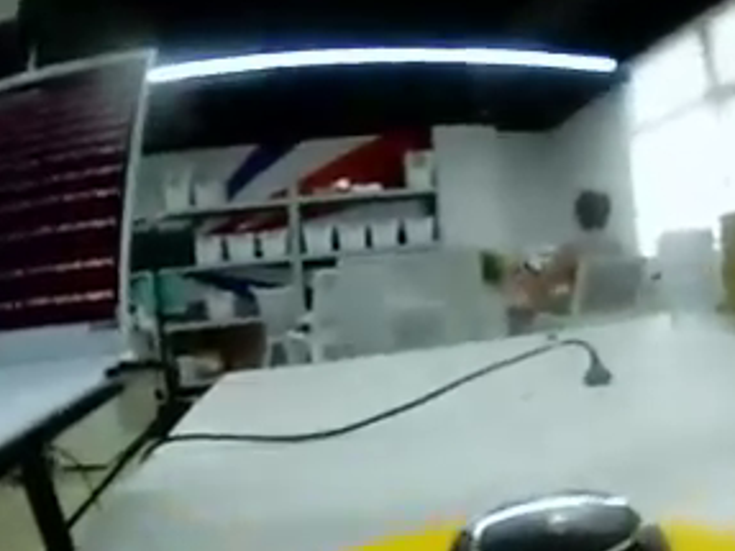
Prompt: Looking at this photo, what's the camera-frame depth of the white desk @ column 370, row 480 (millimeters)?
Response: 407 mm

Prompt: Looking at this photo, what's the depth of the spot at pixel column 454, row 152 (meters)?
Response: 5.625 m

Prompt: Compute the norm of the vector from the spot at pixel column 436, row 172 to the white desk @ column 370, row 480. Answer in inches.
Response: 211.0 in

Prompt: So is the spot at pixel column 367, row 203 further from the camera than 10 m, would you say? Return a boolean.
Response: False

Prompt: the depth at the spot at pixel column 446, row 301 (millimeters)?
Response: 1592 mm

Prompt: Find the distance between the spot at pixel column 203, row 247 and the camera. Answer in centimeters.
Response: 537.5 cm

